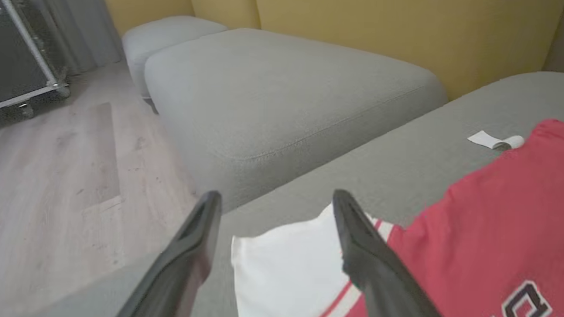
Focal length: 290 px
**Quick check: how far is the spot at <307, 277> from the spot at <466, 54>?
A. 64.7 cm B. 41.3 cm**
A

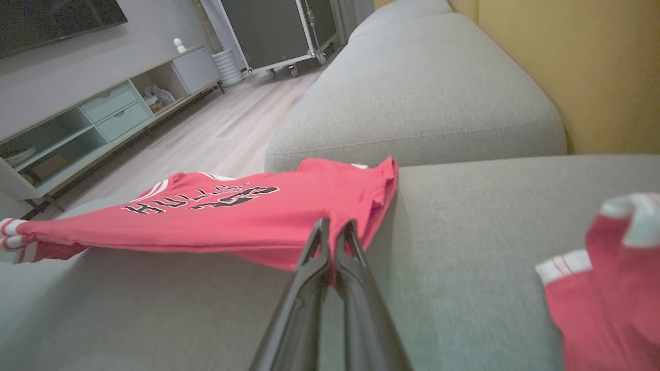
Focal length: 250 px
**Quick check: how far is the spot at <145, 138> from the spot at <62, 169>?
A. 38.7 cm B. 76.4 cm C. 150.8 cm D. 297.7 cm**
B

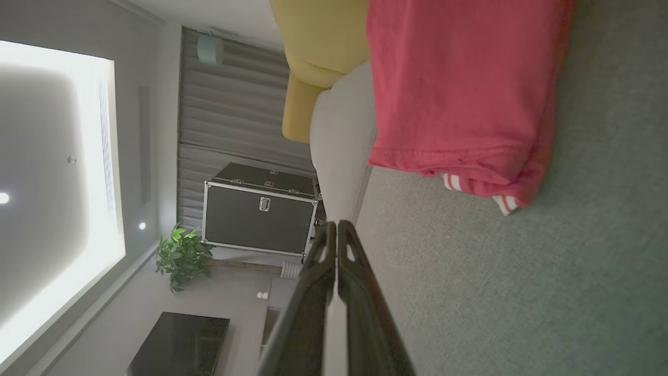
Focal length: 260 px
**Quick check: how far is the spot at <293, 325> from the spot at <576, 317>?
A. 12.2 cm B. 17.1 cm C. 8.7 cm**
A

